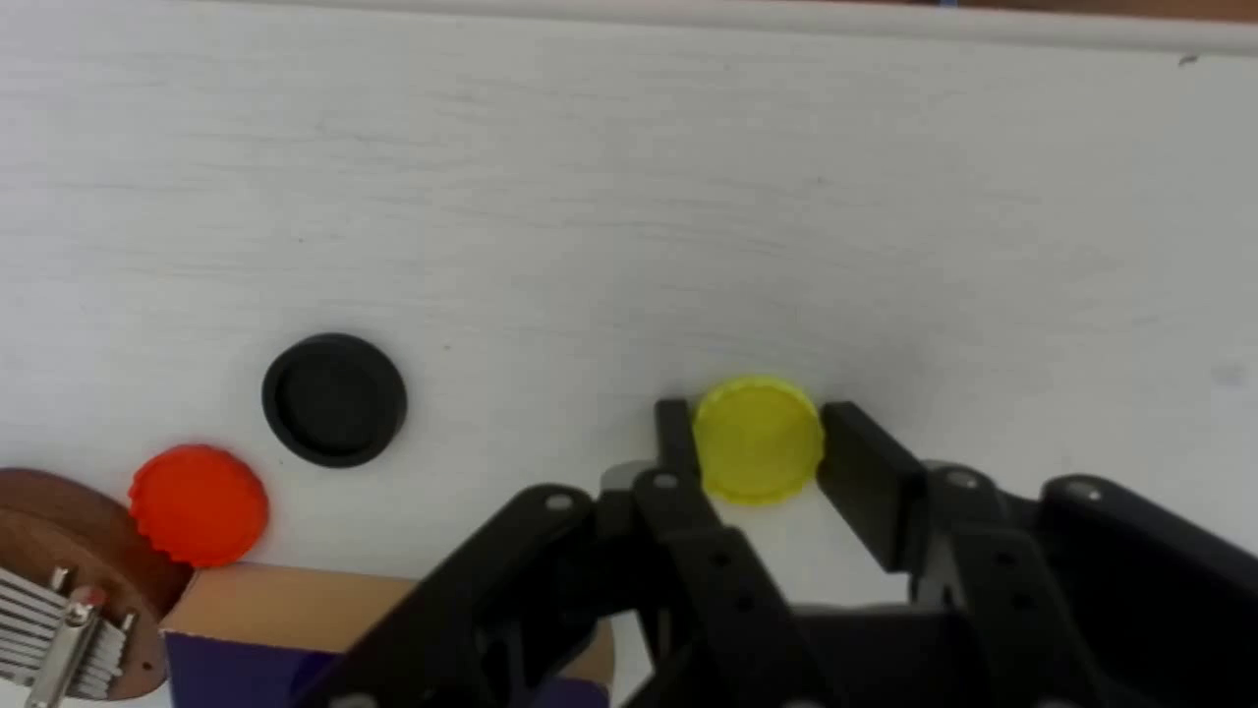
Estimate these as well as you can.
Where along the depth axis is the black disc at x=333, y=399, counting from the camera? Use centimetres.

Somewhere near 17.0 cm.

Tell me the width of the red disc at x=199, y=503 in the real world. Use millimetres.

The red disc at x=199, y=503: about 32 mm.

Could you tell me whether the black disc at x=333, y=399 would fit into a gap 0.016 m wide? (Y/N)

N

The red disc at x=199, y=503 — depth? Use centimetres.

Roughly 18.0 cm from the viewpoint.

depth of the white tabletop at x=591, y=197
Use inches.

6.2 in or so.

